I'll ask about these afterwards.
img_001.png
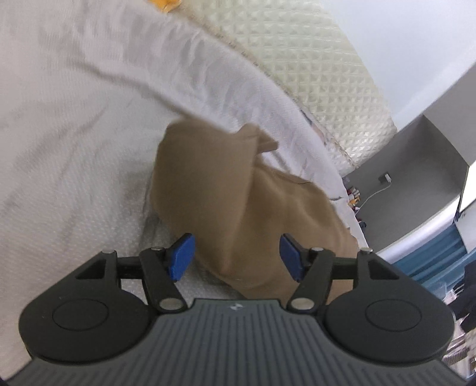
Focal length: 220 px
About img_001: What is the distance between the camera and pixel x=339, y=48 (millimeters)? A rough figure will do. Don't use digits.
six hundred ninety-seven millimetres
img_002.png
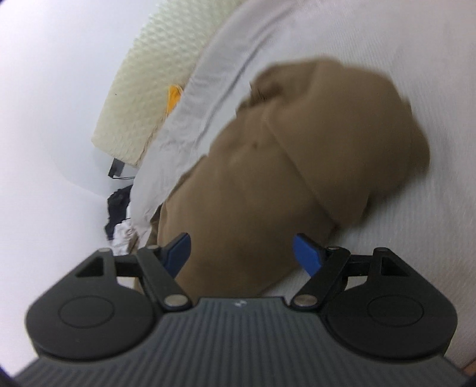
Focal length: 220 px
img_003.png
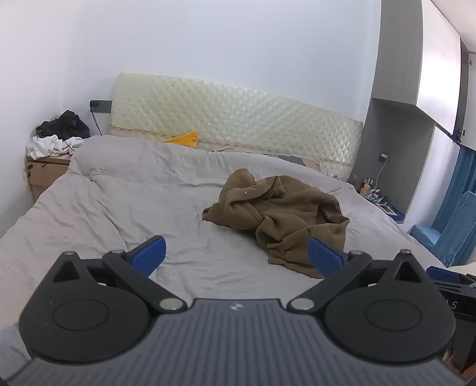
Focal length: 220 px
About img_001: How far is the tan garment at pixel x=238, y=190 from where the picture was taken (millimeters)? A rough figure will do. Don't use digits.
one hundred ninety-three millimetres
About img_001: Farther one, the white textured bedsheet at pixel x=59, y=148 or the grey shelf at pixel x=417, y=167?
the grey shelf
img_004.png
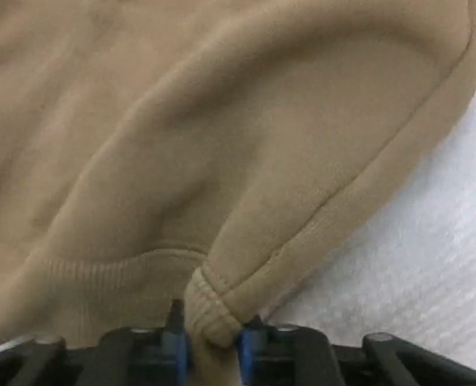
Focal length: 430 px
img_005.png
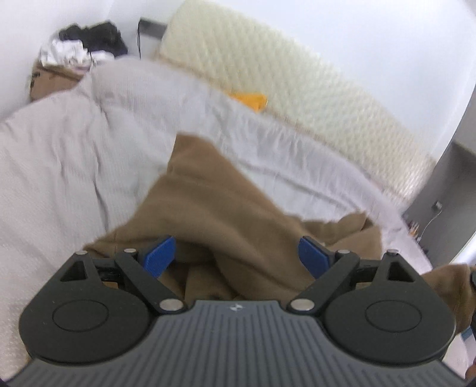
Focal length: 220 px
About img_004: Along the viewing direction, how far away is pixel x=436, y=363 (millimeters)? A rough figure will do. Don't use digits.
eighty-one millimetres
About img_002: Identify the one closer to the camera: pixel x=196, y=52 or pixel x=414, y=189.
pixel x=414, y=189
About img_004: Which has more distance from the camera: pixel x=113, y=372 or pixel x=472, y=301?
pixel x=472, y=301
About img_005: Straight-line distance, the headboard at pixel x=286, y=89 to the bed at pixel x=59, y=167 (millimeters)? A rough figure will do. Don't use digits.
nine hundred fifty-four millimetres
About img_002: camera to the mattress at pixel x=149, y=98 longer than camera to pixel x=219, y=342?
yes
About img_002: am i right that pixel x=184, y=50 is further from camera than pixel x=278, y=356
yes
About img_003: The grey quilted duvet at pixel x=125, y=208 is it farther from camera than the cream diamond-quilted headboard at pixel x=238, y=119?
no
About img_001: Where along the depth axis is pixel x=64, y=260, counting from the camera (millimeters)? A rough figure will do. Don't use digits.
one hundred forty-nine millimetres
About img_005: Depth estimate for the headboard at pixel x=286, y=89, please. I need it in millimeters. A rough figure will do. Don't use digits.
nine hundred sixty-one millimetres
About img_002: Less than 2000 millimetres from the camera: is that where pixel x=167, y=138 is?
yes
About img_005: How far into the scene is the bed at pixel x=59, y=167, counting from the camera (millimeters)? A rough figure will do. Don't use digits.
three hundred one millimetres
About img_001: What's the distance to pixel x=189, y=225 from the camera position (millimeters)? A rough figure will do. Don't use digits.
one hundred seventy-eight millimetres
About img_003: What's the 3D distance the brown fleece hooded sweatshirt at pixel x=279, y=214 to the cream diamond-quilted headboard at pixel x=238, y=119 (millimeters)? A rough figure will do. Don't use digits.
eight hundred fifty-five millimetres
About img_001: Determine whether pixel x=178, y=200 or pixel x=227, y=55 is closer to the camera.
pixel x=178, y=200
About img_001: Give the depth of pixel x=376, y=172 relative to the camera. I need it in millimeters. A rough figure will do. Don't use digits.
one thousand two hundred sixty-five millimetres
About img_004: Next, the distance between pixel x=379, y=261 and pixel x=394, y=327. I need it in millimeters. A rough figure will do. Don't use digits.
thirty-two millimetres
